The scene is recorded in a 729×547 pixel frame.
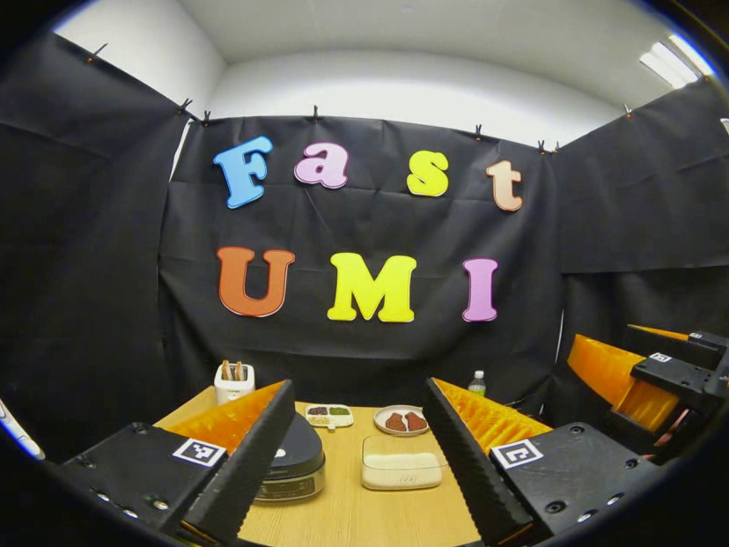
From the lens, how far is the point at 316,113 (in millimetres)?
1071

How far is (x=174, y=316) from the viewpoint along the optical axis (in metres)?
0.967

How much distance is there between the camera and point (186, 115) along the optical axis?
2.955 feet

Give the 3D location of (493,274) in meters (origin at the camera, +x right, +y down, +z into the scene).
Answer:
(0.506, 0.007, 1.024)

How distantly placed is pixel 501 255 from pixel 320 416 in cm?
92.4

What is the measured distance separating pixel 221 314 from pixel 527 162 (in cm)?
153.2

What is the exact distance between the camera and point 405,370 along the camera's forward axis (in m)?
1.032

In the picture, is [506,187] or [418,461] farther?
[506,187]

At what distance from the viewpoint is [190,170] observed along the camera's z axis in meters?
0.994

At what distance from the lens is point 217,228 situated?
102.5cm

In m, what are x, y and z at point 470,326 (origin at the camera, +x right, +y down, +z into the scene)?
(0.412, 0.237, 1.025)

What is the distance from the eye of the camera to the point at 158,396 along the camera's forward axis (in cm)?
83.5

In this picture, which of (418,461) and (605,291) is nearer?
(418,461)

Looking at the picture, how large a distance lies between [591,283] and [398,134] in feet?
3.587

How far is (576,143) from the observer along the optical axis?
97.4 cm

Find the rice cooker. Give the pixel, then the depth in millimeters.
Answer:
(290,468), 317 millimeters

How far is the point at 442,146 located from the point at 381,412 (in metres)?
1.208

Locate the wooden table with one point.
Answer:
[353,514]

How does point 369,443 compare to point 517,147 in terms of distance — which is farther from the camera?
point 517,147
